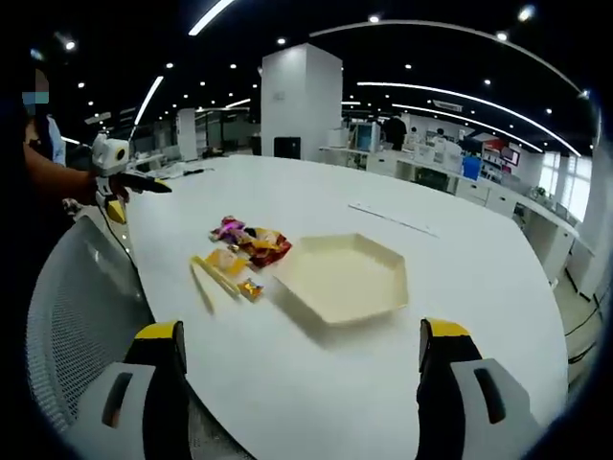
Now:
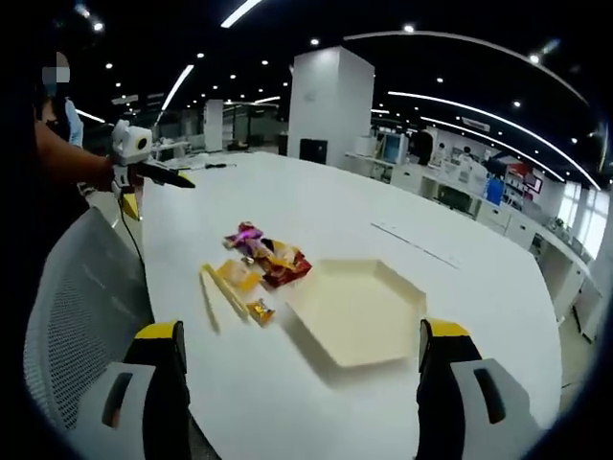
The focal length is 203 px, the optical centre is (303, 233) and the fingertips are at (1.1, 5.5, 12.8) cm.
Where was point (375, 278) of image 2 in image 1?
[355, 249]
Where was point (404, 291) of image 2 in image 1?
[383, 258]
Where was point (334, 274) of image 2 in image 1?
[315, 249]
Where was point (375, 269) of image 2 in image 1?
[354, 241]
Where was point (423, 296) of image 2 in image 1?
[401, 259]
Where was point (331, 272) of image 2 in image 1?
[312, 248]
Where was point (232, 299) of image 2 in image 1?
[222, 282]
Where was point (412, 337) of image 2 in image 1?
[394, 295]
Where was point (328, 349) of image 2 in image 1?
[315, 308]
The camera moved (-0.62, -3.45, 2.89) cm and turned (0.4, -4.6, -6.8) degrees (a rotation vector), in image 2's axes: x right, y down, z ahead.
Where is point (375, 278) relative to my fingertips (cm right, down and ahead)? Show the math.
Match in image 1: (355, 249)
Lens distortion: too large to triangulate
Estimated depth ≈ 35.0 cm
Right of the camera ≈ 13.4 cm
Down from the camera ≈ 8.2 cm
Offset = (right, down, depth) − fingertips = (13.4, 8.2, 35.0) − (1.1, 5.5, 12.8) = (12.3, 2.7, 22.2) cm
Between the fingers? no
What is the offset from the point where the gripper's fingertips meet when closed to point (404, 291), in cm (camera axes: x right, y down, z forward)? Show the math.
Match in image 1: (383, 258)
Lens distortion: too large to triangulate
Estimated depth ≈ 30.6 cm
Right of the camera ≈ 17.4 cm
Down from the camera ≈ 9.9 cm
Offset = (right, down, depth) − fingertips = (17.4, 9.9, 30.6) − (1.1, 5.5, 12.8) = (16.3, 4.4, 17.8) cm
Between the fingers? no
